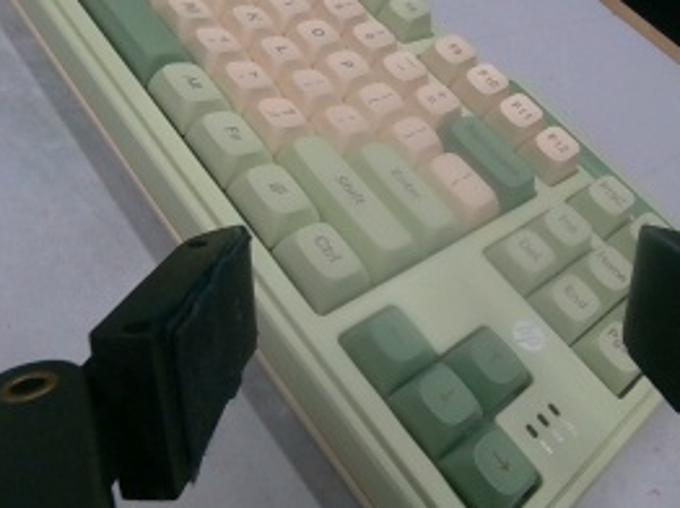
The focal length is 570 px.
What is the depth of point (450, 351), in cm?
14.9
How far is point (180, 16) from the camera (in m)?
0.188
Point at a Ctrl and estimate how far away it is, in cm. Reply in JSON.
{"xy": [317, 260], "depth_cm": 14.6}
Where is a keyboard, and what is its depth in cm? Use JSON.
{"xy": [310, 120], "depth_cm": 18.3}
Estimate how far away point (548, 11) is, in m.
0.385
